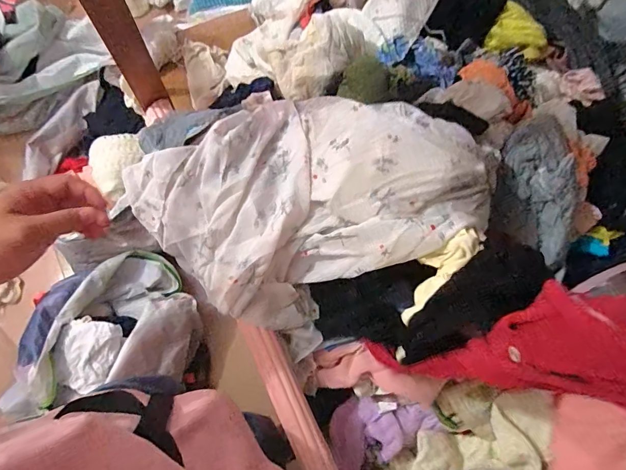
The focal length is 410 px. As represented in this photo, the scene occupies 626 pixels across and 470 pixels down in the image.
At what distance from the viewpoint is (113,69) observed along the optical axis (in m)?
1.219

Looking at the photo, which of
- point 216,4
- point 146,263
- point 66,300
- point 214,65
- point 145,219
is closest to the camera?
point 145,219

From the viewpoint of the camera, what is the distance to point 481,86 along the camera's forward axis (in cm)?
69.0

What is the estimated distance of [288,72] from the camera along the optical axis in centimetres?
79.9

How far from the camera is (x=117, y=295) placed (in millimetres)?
1224

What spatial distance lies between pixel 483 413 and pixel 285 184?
1.599 ft

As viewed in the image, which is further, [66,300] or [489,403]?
[66,300]

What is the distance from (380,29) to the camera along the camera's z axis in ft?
2.808

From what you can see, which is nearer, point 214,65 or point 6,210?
point 6,210

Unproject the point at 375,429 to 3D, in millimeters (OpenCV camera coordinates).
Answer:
(103, 323, 681)

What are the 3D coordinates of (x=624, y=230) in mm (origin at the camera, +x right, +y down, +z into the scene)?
(553, -9, 740)

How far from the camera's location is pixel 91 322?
3.489 feet

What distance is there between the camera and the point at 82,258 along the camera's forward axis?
4.043 ft

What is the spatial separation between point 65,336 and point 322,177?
87.7 cm

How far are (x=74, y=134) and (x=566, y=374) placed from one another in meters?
1.413

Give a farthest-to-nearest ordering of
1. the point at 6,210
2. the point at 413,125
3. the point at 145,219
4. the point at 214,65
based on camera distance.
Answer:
1. the point at 214,65
2. the point at 145,219
3. the point at 413,125
4. the point at 6,210

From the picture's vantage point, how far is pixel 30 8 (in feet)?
4.649

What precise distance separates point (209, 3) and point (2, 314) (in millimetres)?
1442

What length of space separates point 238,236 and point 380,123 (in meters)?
0.262

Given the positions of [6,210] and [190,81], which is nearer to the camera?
[6,210]

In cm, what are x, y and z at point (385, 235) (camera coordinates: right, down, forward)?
(9.5, 0.0, 53.4)

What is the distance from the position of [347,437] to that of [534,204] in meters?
0.503

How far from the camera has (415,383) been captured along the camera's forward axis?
0.622m
